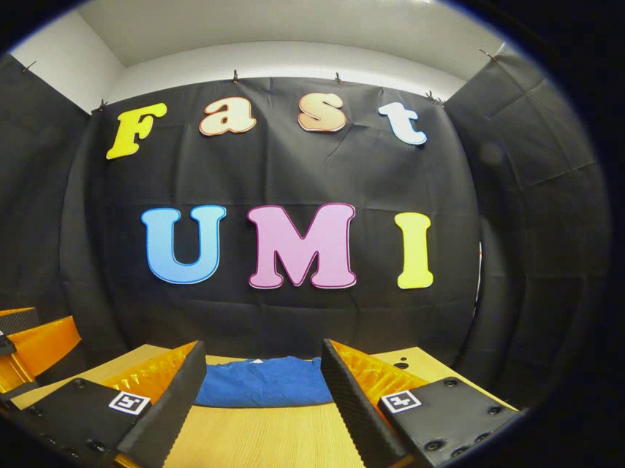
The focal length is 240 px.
Which is farther out, the point at (297, 200) or the point at (267, 396)? Answer: point at (297, 200)
In this picture, how far from the camera is the point at (195, 306) (millimeters)? Number only. Answer: 718
Say the depth of the point at (104, 155). Report lengths in millimeters. Number only. Answer: 682
